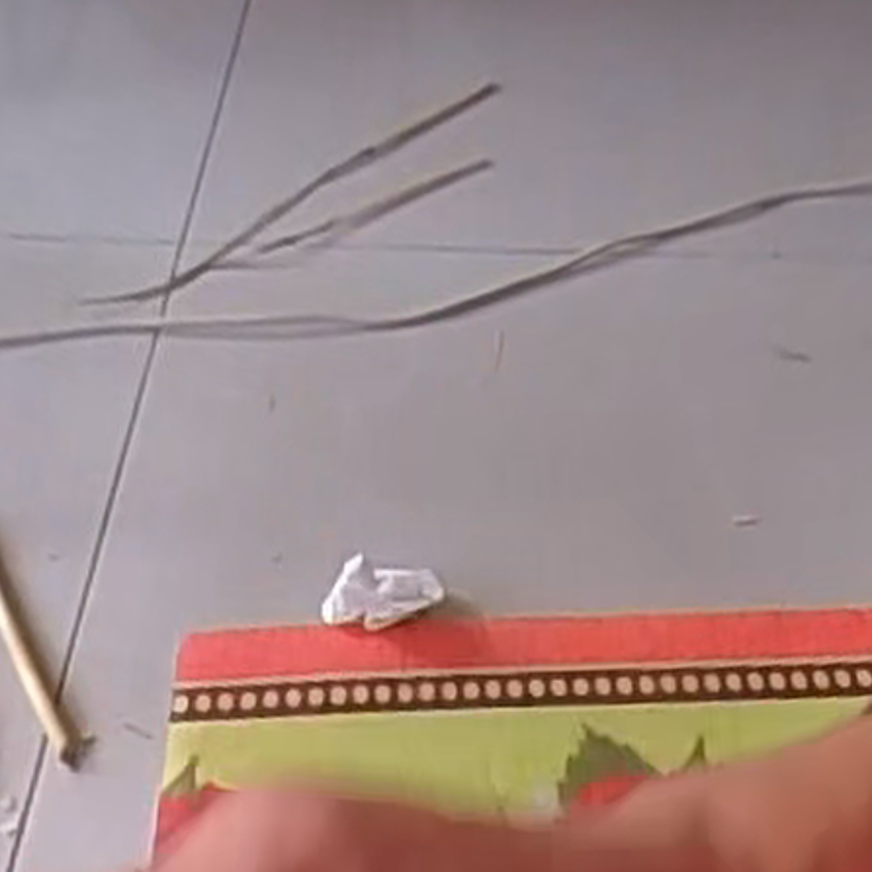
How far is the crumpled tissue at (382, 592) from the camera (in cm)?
75.7
